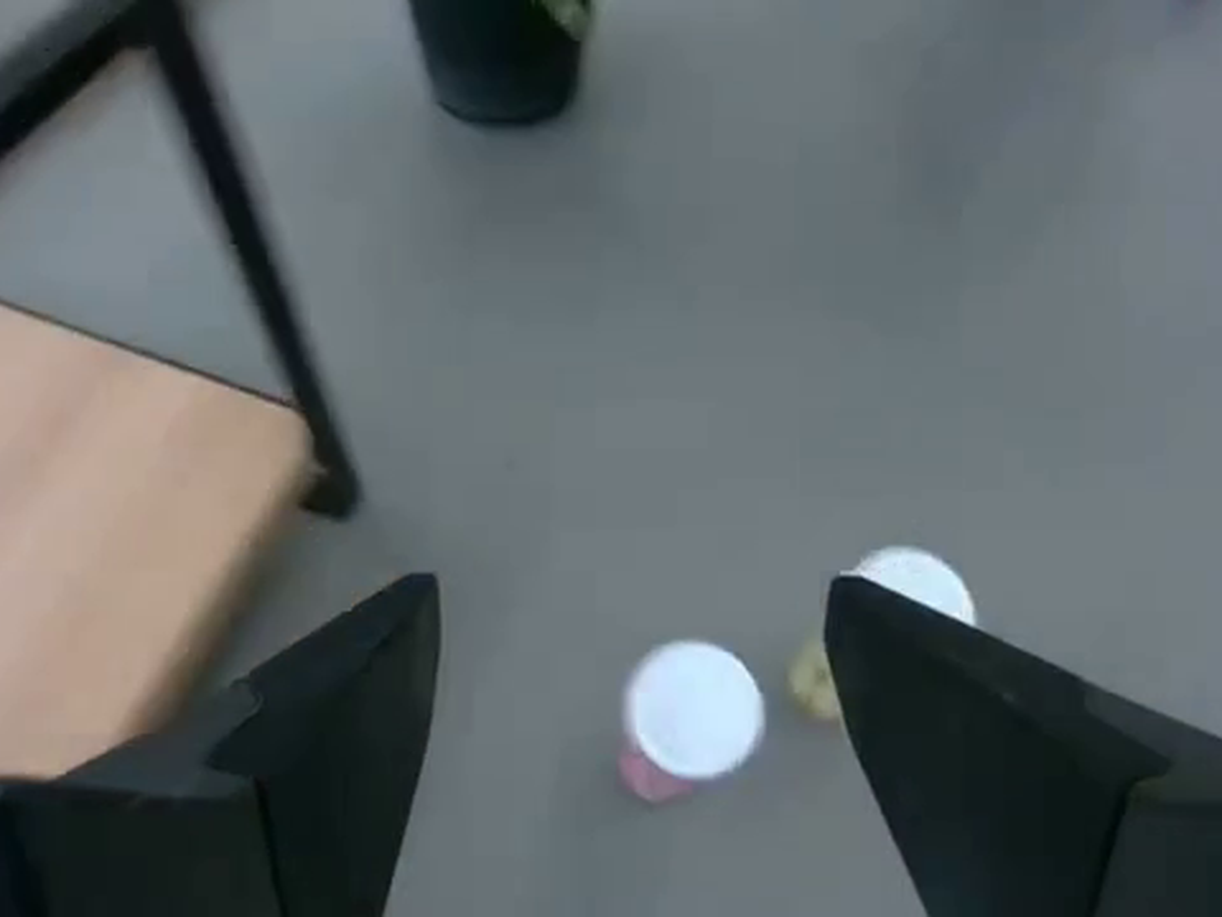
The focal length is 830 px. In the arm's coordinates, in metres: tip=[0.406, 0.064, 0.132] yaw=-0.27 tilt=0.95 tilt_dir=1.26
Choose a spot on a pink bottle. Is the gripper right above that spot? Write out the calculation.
Pink bottle: pixel (688, 714)
Where the gripper would land: (577, 818)
Error right in the picture ≈ 0.020 m
Error up in the picture ≈ 0.008 m
Picture right, in the arm's axes = (cos(yaw), sin(yaw)) = (cos(-0.27), sin(-0.27)) = (0.964, -0.267)
Picture up, in the arm's axes = (-sin(yaw), cos(yaw)) = (0.267, 0.964)
Move = error right × picture right + error up × picture up = 0.020 × (0.964, -0.267) + 0.008 × (0.267, 0.964) = (0.021, 0.002) m
New position = tip + move = (0.406, 0.064) + (0.021, 0.002) = (0.427, 0.066) m
Length of the move = √(0.021² + 0.002²) = 0.021 m
Lined up (within 0.02 m)? 0.021 ≥ 0.02, so no
